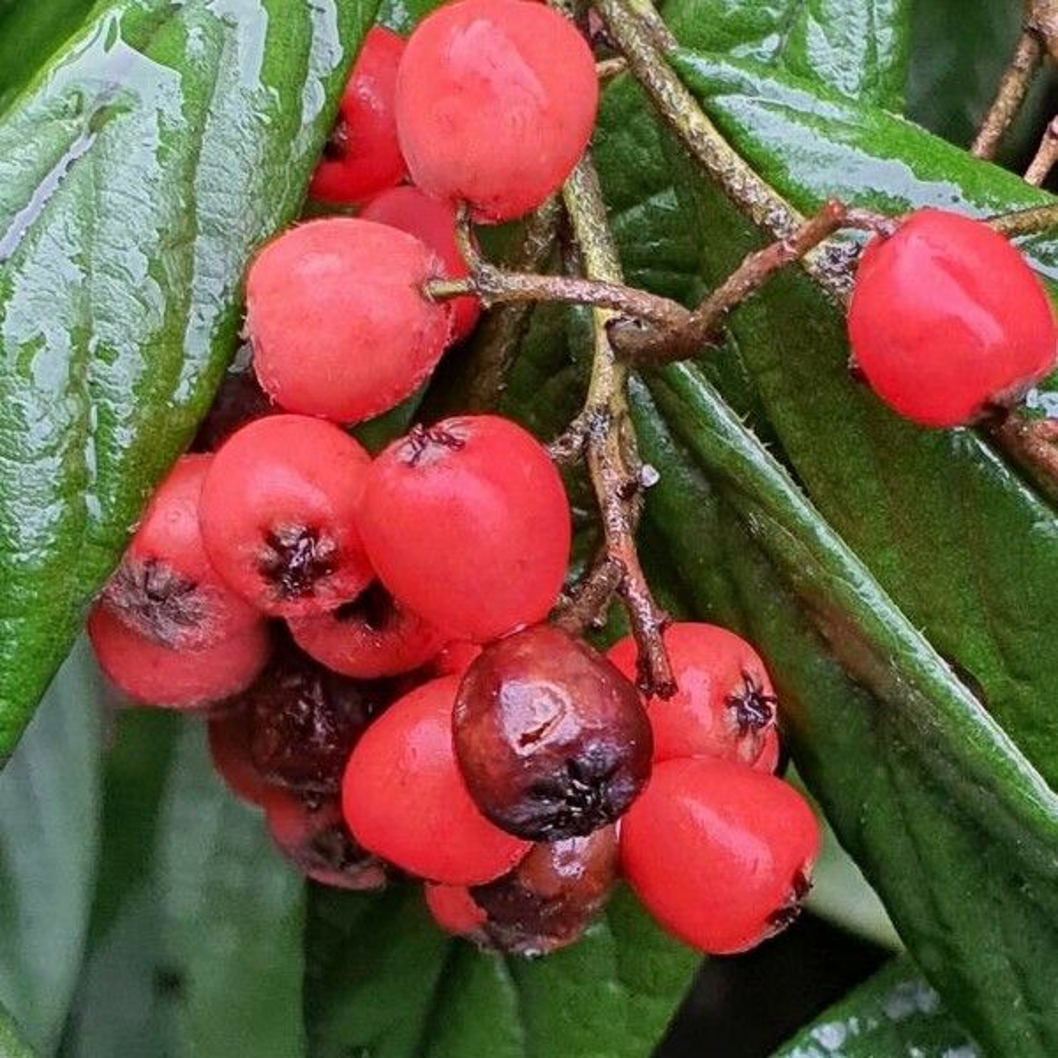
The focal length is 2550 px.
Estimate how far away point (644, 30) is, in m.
0.09
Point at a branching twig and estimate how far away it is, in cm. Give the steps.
Pixel: (616, 441)
Endpoints: (579, 166), (648, 690)
Span in pixels = sqrt((648 - 579)^2 + (690 - 166)^2) = 529 px
Actual span ≈ 1.6 cm
Distance = focal length * actual span / span in pixels = 2550 * 1.6 / 529 = 7.7 cm
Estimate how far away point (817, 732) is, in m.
0.09
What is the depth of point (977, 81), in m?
0.12
